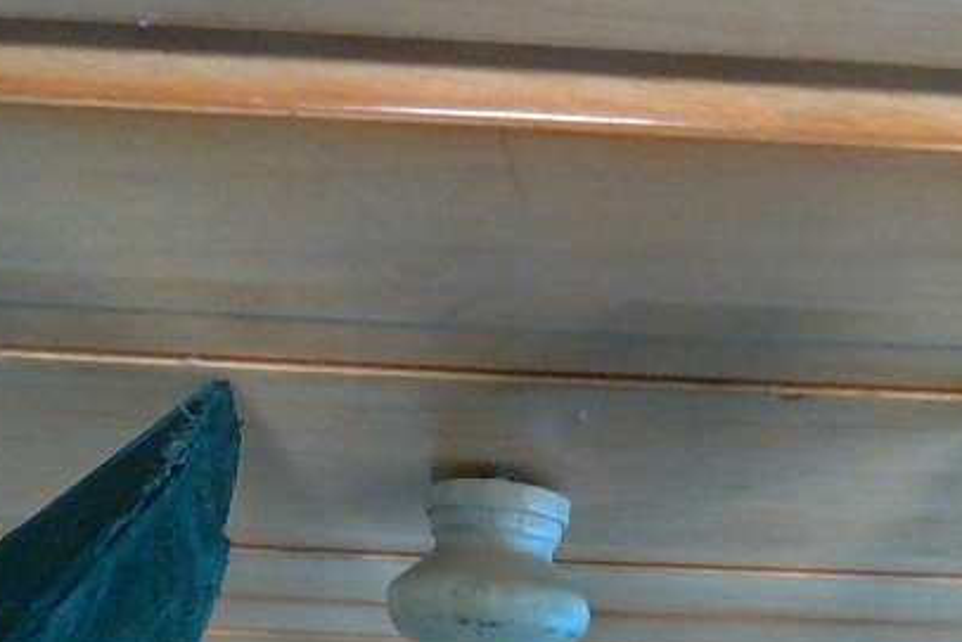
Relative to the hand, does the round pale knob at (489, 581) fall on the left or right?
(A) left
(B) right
(A)
